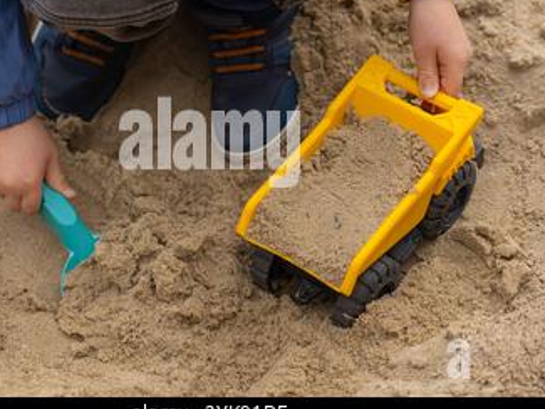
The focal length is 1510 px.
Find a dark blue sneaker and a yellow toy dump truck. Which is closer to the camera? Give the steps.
Dark blue sneaker: at (247, 66), depth ≈ 140.8 cm
Yellow toy dump truck: at (408, 212), depth ≈ 121.5 cm
Comparison: 121.5 < 140.8
Closer: yellow toy dump truck
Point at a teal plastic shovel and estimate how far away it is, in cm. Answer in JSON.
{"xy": [67, 230], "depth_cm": 129.4}
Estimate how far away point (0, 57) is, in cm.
126.2
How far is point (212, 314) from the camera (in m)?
1.25
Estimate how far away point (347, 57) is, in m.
1.44
